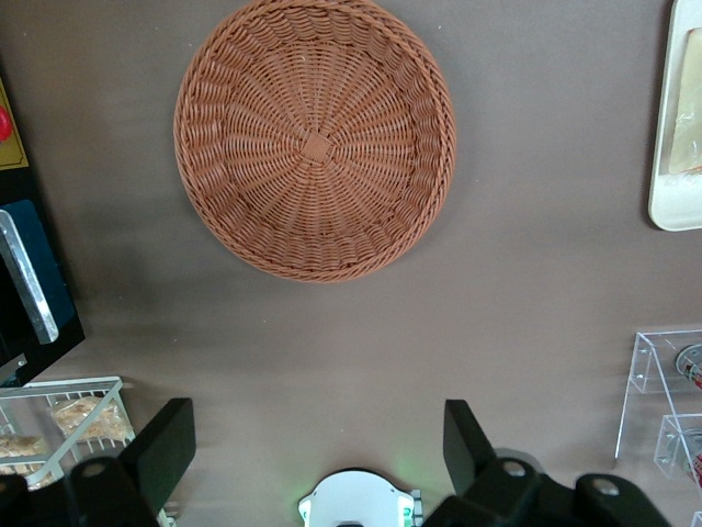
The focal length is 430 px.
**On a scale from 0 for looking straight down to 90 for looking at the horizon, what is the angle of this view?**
22 degrees.

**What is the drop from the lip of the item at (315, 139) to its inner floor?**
4.6cm.

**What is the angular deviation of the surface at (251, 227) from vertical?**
34 degrees.

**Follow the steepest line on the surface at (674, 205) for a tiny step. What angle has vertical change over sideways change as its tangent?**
2 degrees.

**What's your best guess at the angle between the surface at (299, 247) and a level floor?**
55 degrees.

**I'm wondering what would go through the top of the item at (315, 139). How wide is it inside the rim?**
27.3cm.

